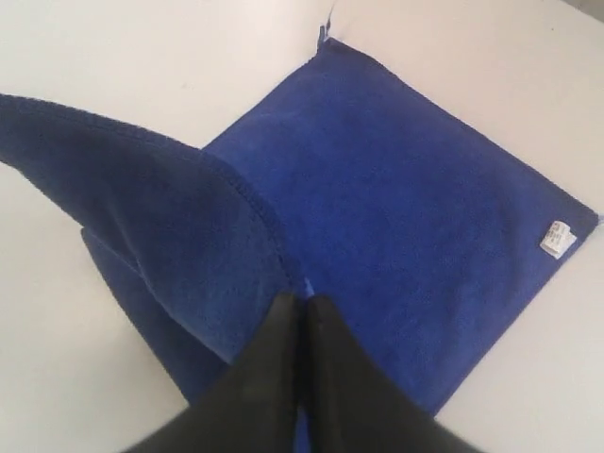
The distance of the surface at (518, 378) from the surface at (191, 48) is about 16.5 inches.
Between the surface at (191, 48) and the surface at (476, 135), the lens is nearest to the surface at (476, 135).
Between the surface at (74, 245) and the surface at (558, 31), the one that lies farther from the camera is the surface at (558, 31).
